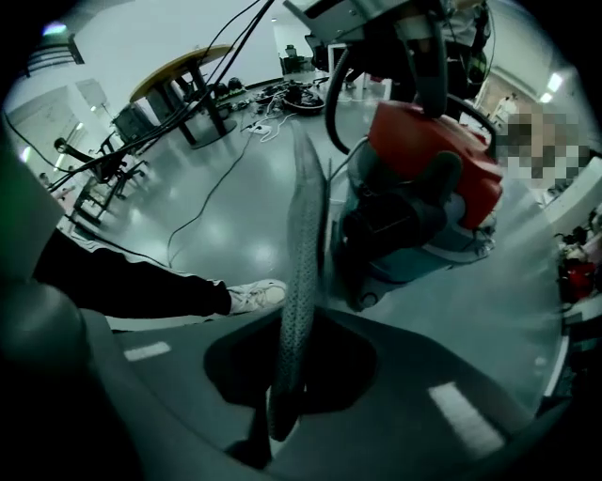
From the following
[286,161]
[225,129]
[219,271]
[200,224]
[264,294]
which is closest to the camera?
[264,294]

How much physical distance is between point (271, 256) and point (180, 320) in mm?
508

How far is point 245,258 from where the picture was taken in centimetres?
52.9

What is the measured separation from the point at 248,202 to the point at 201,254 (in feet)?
1.056

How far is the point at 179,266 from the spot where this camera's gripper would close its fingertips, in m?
0.716

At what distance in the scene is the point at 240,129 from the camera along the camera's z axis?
106.6 centimetres

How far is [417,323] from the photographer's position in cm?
38.3

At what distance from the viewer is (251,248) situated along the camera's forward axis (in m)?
0.545

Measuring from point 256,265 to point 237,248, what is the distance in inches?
4.51

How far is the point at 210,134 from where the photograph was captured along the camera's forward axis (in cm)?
112.5

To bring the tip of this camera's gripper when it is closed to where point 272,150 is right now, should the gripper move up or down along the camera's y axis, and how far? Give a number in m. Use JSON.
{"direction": "up", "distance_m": 0.598}

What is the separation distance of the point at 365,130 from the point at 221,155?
110.9 cm

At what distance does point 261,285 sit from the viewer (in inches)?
16.18

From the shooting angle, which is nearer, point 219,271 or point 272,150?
point 219,271

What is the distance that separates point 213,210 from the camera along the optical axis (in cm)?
65.1

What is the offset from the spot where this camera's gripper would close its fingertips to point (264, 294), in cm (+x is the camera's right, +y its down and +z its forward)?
(-9.7, 11.9, 28.6)

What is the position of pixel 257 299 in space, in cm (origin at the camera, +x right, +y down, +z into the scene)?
(-12.4, 18.3, 38.0)

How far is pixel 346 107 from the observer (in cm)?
106.9

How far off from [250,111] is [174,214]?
1505 millimetres

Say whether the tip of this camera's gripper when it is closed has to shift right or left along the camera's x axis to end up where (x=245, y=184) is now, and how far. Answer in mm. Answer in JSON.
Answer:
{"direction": "left", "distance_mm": 281}

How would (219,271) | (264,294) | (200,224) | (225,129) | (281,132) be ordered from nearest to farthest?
1. (264,294)
2. (219,271)
3. (200,224)
4. (281,132)
5. (225,129)

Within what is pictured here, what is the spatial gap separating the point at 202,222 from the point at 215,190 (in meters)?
0.209

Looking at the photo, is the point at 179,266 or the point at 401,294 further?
the point at 179,266

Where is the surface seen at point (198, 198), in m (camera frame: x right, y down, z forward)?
(-0.596, -0.218, 0.708)

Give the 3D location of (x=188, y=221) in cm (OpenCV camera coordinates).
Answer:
(-59.9, -7.9, 64.4)

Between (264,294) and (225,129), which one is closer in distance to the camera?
(264,294)

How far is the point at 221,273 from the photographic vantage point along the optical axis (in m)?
0.511
